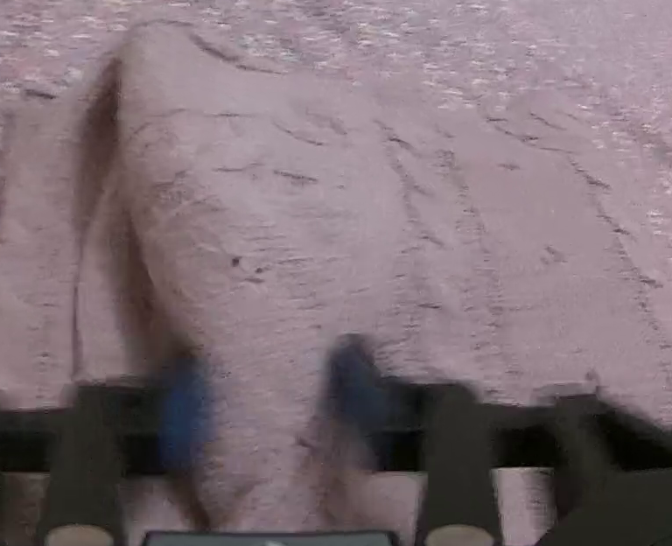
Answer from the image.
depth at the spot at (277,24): 32 cm.
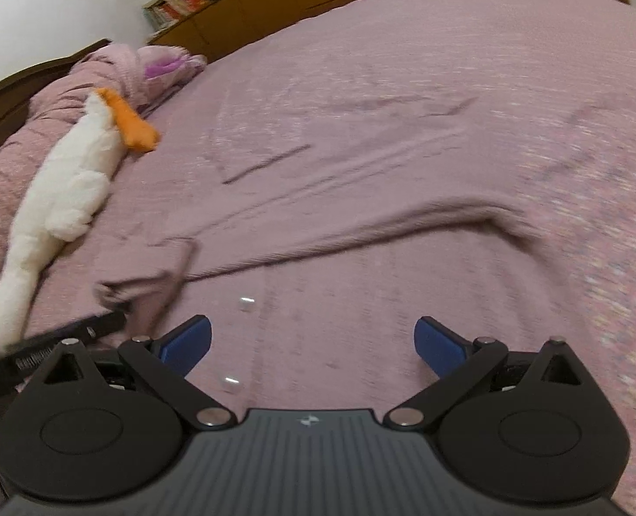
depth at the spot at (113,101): 70 cm.
